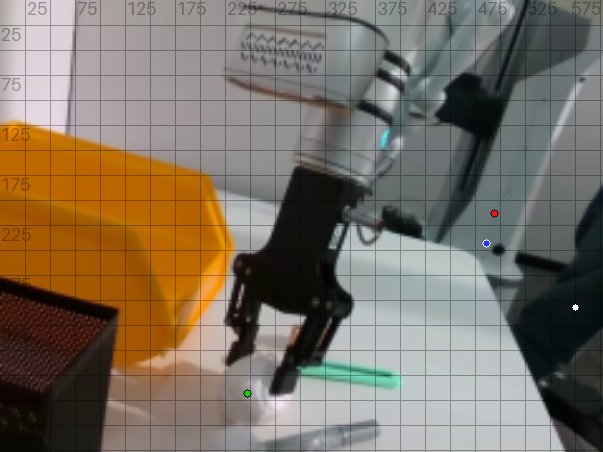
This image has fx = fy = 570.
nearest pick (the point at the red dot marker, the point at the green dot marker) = The point at the green dot marker.
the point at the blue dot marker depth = 209cm.
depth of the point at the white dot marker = 143cm.
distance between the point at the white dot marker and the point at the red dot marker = 66cm.
